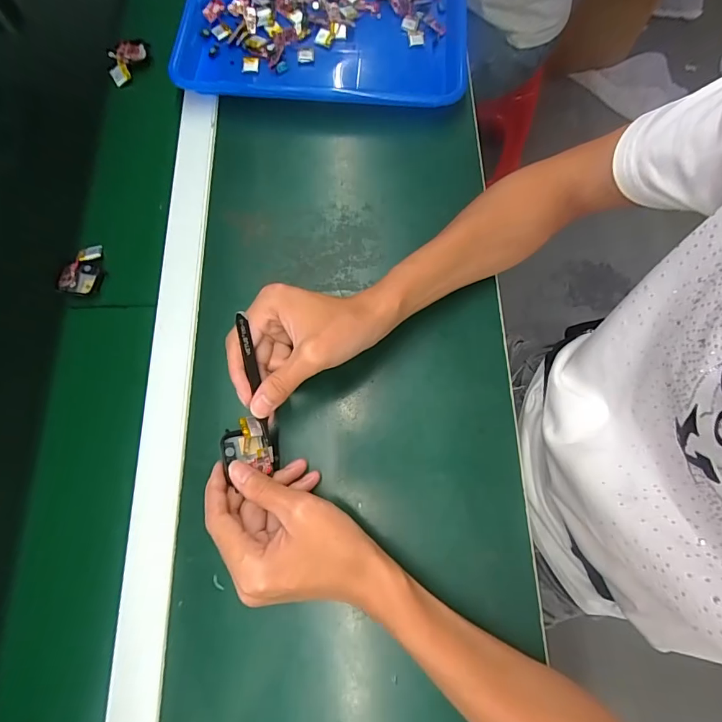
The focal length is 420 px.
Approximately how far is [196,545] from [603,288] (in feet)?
3.950

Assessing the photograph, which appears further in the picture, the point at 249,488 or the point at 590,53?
the point at 590,53

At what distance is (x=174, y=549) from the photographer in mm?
353

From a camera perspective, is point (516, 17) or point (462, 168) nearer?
point (462, 168)

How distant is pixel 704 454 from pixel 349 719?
0.312 m

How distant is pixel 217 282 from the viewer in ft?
1.367

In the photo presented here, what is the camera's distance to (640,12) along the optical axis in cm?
124.5

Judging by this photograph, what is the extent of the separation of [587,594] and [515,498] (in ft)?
0.672

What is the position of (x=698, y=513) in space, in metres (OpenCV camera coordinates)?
(0.227, 0.103, 0.289)

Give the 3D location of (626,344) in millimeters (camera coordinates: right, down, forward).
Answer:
(238, -16, 379)

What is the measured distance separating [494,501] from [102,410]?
41.9 cm

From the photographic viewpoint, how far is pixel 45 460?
42.8 centimetres

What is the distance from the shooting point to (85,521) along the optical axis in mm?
432

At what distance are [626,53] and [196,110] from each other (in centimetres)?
157.0

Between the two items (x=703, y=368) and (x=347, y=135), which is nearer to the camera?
(x=703, y=368)

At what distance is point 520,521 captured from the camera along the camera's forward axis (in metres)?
0.356

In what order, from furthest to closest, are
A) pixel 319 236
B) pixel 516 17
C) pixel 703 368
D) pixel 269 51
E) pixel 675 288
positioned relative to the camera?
1. pixel 516 17
2. pixel 269 51
3. pixel 319 236
4. pixel 675 288
5. pixel 703 368

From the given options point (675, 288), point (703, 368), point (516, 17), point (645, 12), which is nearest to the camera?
point (703, 368)

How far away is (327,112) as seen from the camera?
0.490 metres

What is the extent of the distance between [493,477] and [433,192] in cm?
29.4

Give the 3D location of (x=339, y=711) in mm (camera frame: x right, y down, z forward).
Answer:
(-17, 265, 322)

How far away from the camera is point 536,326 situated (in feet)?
3.839

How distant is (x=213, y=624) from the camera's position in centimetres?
33.5
